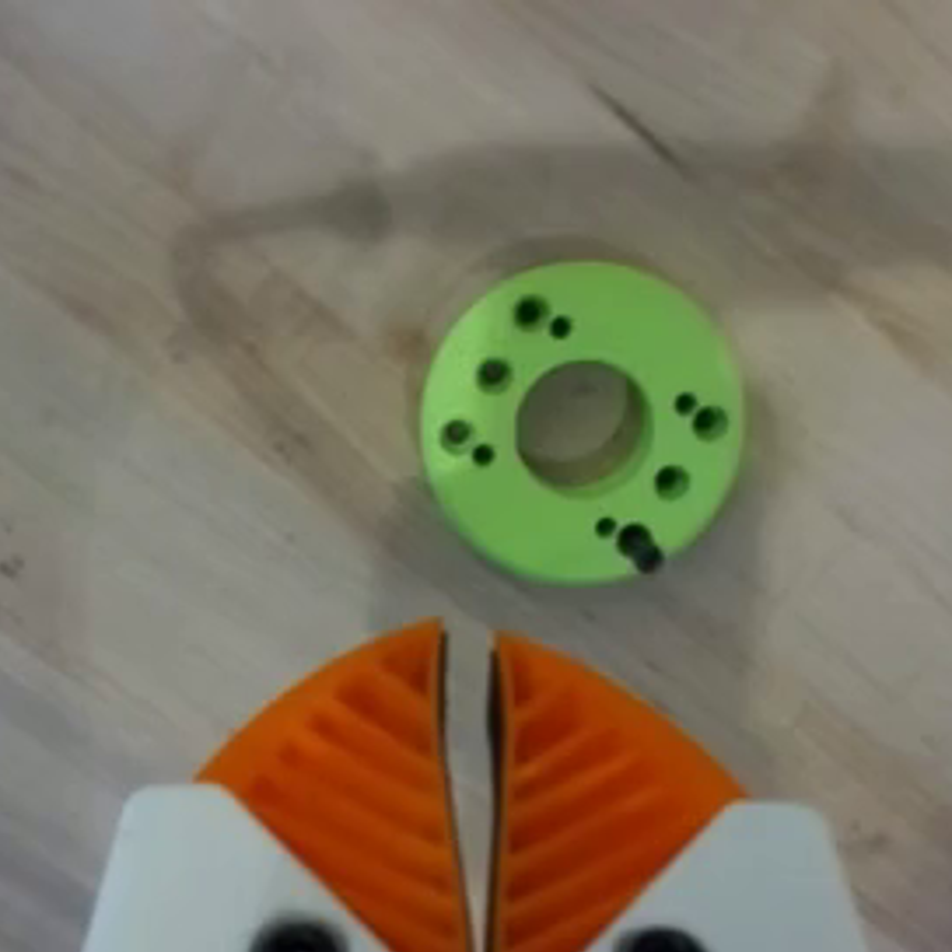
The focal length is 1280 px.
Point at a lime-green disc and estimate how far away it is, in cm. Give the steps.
Location: (565, 530)
Edges: (421, 423), (743, 423)
Size in pixels = 743 - 421 = 322 px
Physical size ≈ 8.9 cm
Distance from the camera = focal length · physical size / size in pixels = 1280 · 8.9 / 322 = 35.4 cm
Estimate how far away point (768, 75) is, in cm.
34.5
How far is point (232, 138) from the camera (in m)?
0.35
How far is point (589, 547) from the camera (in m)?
0.36
